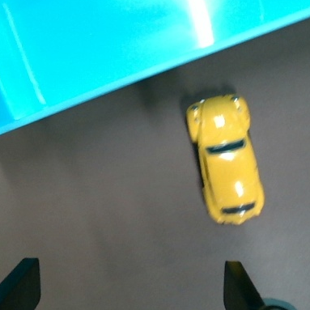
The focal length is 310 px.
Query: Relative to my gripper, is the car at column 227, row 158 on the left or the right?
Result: Right
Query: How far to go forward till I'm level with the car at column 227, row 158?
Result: 7.8 cm
